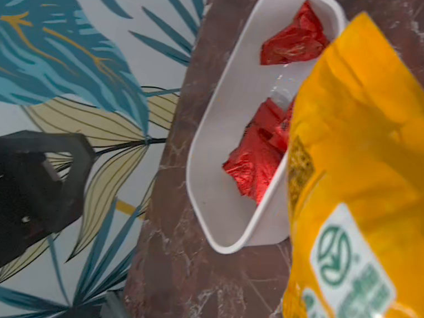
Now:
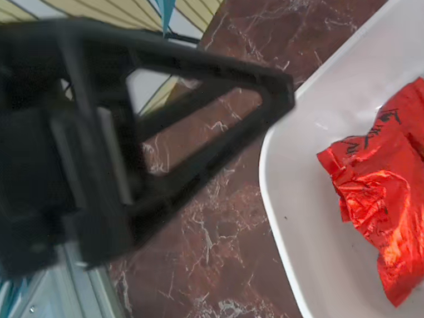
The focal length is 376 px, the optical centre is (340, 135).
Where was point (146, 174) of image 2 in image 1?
moved
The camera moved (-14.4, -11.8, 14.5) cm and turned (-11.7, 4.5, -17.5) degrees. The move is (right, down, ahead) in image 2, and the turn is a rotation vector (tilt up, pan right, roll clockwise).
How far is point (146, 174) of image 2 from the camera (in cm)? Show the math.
Same point in image 1: it moved, so can't triangulate
Depth ≈ 12.2 cm
